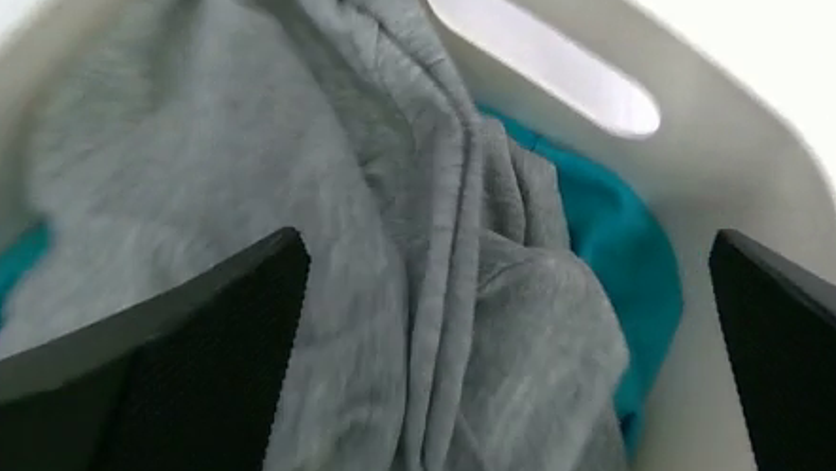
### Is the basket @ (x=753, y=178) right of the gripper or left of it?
right

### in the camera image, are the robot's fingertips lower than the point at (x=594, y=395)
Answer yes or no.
no

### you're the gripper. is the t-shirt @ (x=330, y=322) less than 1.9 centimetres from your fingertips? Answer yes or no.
no

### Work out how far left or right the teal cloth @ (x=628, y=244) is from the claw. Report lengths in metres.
right 0.041 metres

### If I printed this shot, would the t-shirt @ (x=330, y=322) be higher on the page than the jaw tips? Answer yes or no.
no

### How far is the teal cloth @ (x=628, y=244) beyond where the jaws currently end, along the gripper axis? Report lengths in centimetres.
approx. 6.5 centimetres

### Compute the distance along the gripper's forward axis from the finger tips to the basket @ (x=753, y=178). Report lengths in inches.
approx. 2.1 inches

